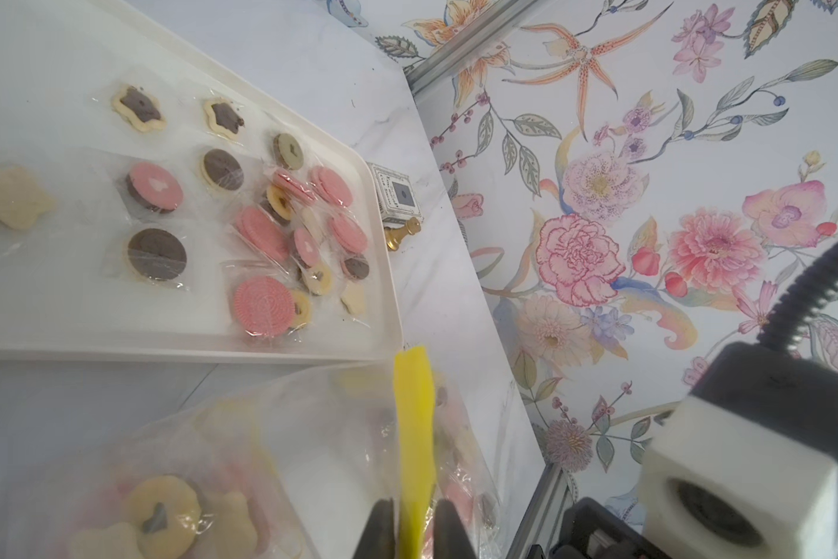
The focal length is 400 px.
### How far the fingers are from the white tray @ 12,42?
The gap is 30.9 centimeters.

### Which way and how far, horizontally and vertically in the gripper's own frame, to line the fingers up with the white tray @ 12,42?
Shift 22.0 centimeters to the left and 10.8 centimeters up.

